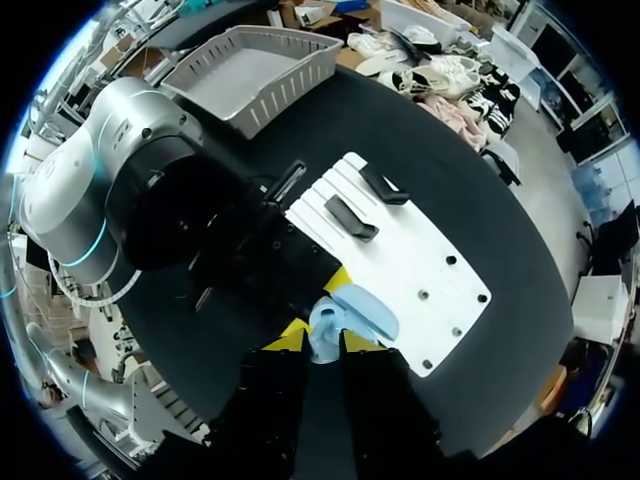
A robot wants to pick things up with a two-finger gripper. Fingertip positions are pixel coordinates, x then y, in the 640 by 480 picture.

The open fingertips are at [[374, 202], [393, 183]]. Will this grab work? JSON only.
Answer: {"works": true}

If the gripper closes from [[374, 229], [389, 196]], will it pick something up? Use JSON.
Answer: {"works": false, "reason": "finger_hits_object"}

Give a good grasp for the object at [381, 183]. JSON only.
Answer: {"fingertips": [[370, 200], [391, 179]]}

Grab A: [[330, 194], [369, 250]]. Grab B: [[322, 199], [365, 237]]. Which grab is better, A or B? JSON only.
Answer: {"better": "A", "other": "finger_hits_object"}

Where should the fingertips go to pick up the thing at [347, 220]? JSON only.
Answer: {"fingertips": [[337, 234], [361, 209]]}

